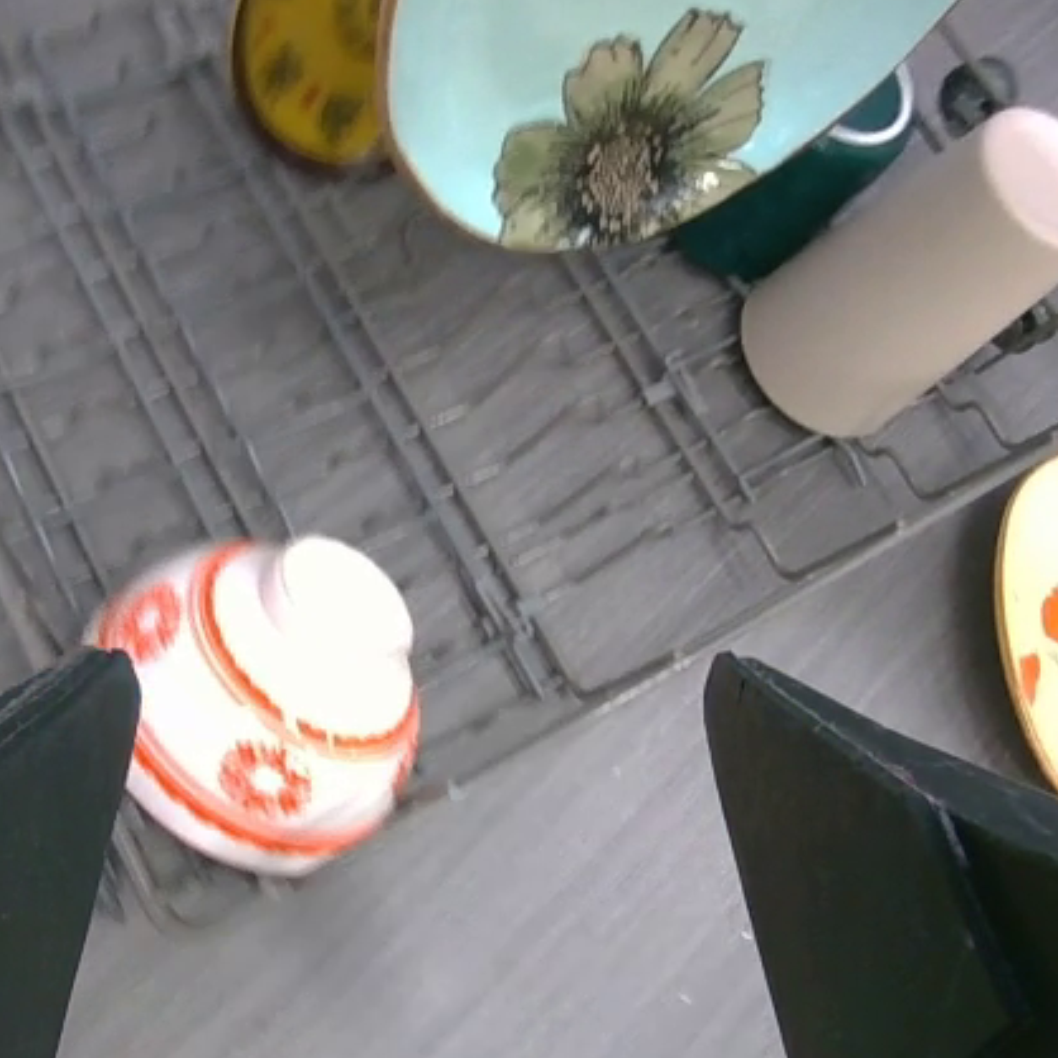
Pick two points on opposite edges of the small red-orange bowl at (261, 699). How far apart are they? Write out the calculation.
Physical span ~ 9.8 cm
Opposite edges: (223, 545), (315, 866)
Apparent span = sqrt((315 - 223)**2 + (866 - 545)**2) = 334 px
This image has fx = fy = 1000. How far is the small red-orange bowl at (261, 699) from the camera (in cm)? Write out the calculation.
Depth = focal length * physical span / apparent span = 1000 * 9.8 / 334 = 29.3 cm
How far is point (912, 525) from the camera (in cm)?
45.0
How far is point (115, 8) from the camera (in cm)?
45.1
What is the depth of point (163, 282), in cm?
41.0
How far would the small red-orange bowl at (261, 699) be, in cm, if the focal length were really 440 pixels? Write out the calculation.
Depth = focal length * physical span / apparent span = 440 * 9.8 / 334 = 12.9 cm
